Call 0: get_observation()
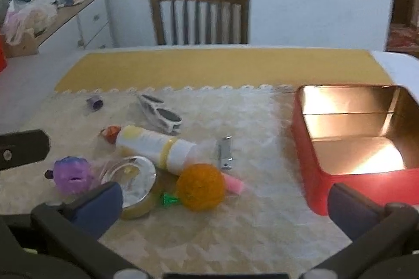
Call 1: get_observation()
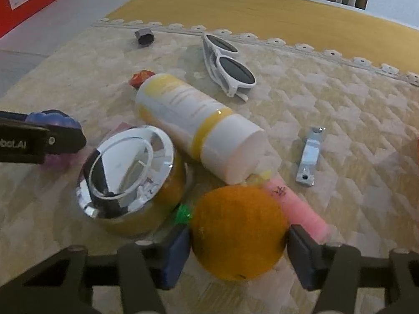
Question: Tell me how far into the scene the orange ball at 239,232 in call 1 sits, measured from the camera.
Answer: I'd say 12.6 cm.

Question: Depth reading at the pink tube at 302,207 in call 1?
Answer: 19.1 cm or so.

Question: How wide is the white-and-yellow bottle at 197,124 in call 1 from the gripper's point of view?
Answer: Roughly 4.1 cm.

